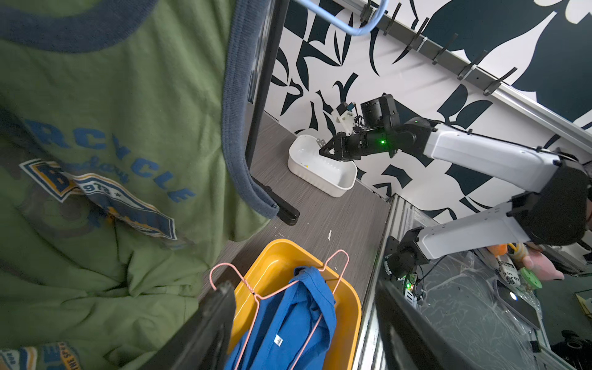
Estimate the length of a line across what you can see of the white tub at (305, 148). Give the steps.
Real span ≈ 25.9 cm
Edge pixels: (290, 146), (352, 186)
Span in pixels = √((352 − 290)² + (186 − 146)²) = 74 px
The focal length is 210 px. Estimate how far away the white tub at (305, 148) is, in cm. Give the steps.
Depth = focal length × real span / span in pixels = 210 × 25.9 / 74 = 73.5 cm
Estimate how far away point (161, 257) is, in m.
0.365
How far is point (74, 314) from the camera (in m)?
0.289
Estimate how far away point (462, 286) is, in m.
0.669
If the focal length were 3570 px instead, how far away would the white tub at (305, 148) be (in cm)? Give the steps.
Depth = focal length × real span / span in pixels = 3570 × 25.9 / 74 = 1249.5 cm
